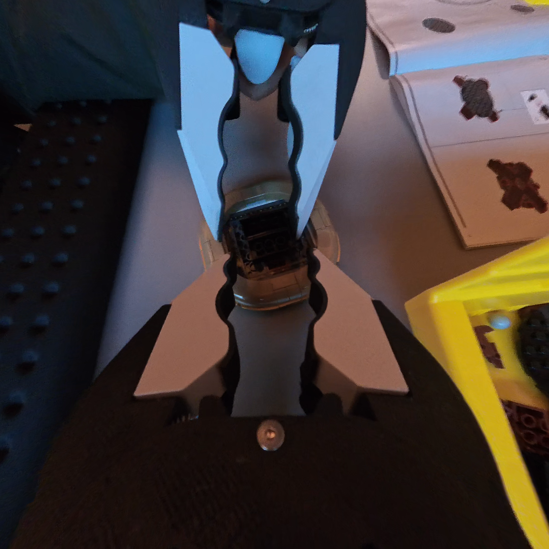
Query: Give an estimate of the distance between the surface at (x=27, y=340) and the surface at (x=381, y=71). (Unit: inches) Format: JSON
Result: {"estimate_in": 14.8}
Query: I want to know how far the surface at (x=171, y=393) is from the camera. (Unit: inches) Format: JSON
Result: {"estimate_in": 2.4}
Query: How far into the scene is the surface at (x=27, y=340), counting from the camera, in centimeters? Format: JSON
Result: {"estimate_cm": 14.0}
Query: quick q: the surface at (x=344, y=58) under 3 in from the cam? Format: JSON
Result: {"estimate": false}
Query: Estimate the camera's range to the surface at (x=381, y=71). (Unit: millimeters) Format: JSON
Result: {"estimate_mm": 239}
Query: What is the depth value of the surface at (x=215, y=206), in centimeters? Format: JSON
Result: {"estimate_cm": 13.7}
